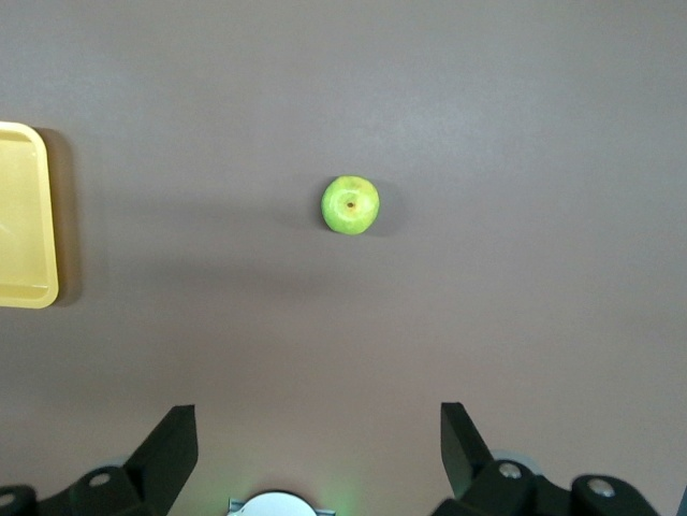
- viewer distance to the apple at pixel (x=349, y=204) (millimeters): 534
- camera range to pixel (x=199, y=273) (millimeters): 623
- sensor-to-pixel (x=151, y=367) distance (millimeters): 658
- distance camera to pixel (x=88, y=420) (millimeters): 683
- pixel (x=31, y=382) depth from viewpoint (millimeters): 668
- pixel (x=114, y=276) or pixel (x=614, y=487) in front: pixel (x=614, y=487)
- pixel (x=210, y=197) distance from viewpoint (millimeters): 597
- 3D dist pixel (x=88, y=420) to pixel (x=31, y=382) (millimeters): 109
